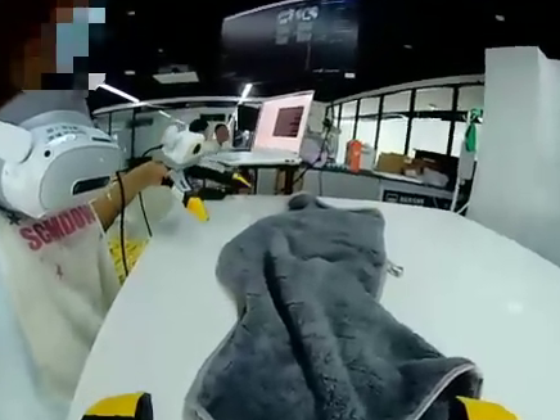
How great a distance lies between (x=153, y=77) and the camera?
16.664ft

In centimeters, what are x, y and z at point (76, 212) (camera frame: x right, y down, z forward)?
(-25.1, -1.3, 26.7)

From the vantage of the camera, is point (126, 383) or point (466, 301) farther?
point (466, 301)

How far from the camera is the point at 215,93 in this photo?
619.1cm

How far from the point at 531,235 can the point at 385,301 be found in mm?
2590

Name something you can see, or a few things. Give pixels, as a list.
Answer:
- white printed shirt (4,288)

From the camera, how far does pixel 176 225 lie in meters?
0.571

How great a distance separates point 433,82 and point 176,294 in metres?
4.629

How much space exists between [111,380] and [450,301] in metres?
0.424

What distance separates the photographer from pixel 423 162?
296.3 centimetres

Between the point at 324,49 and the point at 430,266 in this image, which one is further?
the point at 324,49

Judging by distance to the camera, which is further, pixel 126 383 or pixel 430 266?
pixel 430 266

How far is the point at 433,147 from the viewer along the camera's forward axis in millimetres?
3737

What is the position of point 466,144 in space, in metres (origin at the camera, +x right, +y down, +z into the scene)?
(1.739, -0.737, 2.106)

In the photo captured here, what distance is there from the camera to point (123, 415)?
64 millimetres

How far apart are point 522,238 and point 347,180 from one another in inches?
71.03

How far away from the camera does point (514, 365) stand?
6.97 inches

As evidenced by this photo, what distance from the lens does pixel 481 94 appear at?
2.768 m
